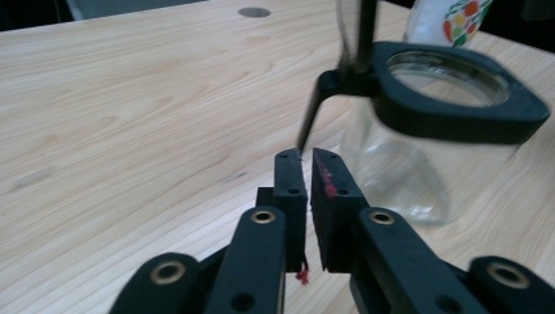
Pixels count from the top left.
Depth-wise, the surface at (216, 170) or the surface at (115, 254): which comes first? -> The surface at (115, 254).
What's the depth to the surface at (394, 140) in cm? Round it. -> 14 cm.
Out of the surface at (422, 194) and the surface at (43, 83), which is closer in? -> The surface at (422, 194).
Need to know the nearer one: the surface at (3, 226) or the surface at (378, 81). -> The surface at (378, 81).
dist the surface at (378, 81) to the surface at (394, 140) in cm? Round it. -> 3 cm.
